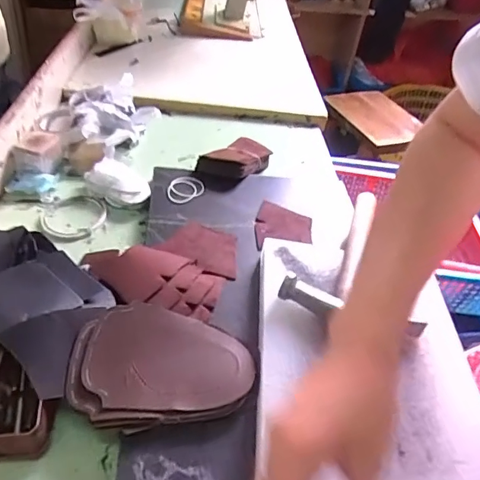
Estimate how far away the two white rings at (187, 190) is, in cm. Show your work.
Edge pixels: (165, 191), (204, 191)
Real span ≈ 5.7 cm
Span in the image = 204 − 165 = 39 px
Focal length ≈ 460 px
Distance = focal length × real span ÷ span in the image = 460 × 5.7 ÷ 39 = 67.2 cm
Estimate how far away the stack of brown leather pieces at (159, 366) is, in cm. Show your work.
Edge pixels: (67, 368), (255, 368)
Real span ≈ 18.0 cm
Span in the image = 255 − 67 = 188 px
Distance = focal length × real span ÷ span in the image = 460 × 18.0 ÷ 188 = 44.0 cm
